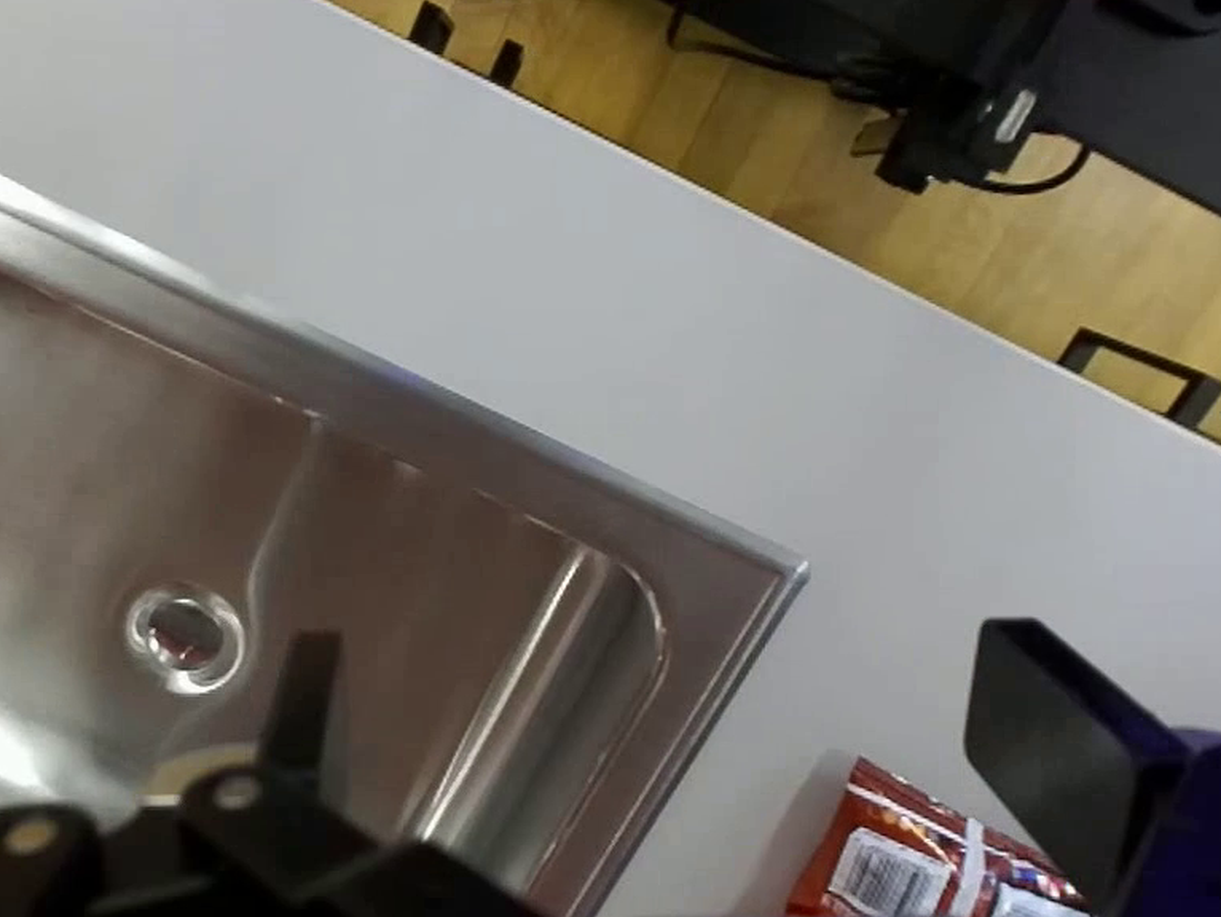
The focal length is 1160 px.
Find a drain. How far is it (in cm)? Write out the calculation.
Pixel: (184, 633)
Opposite edges: (142, 593), (228, 675)
Apparent size = sqrt((228 - 142)^2 + (675 - 593)^2) = 119 px
Actual size: about 6.6 cm
Distance = focal length * actual size / apparent size = 1160 * 6.6 / 119 = 64.3 cm
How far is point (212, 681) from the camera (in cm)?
65.7
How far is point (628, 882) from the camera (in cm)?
54.5
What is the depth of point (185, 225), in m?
0.462
